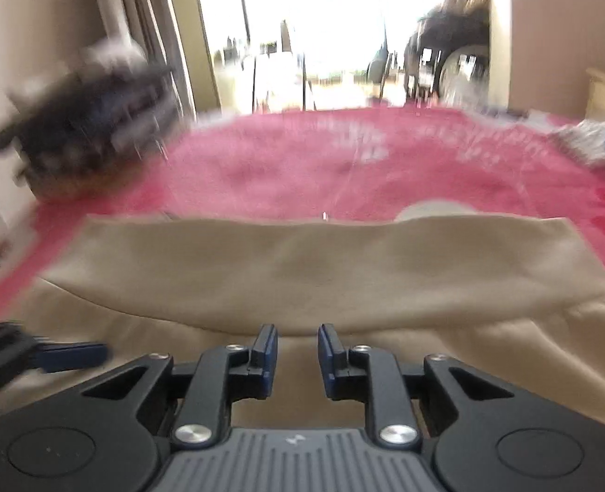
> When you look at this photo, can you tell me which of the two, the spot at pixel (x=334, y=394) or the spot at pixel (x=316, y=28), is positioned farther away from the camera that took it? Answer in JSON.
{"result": "spot at pixel (x=316, y=28)"}
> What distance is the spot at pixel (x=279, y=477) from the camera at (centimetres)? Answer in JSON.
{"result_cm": 4.6}
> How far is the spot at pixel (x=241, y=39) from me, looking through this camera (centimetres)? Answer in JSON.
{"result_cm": 216.4}
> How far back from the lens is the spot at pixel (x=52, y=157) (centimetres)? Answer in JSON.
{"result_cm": 41.5}
